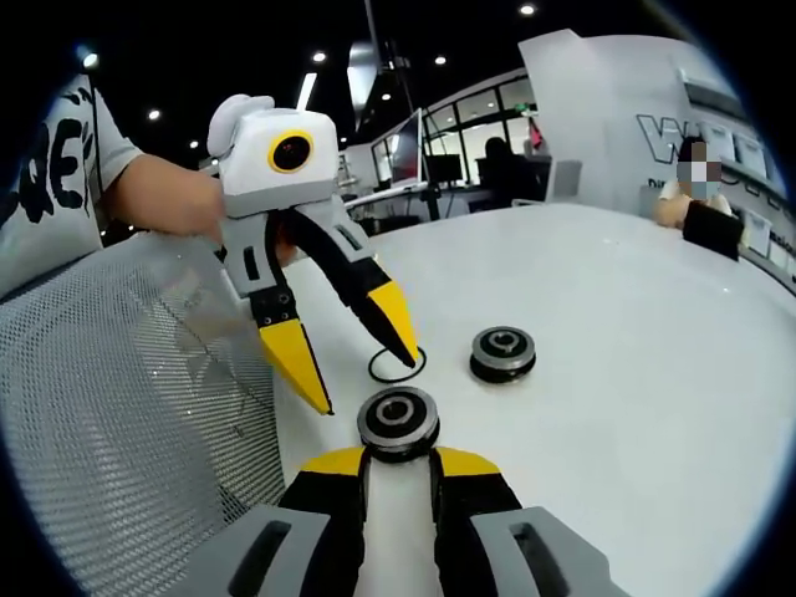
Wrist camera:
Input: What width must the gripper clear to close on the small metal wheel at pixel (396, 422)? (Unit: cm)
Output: 4.0
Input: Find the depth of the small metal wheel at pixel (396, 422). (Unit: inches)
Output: 4.8
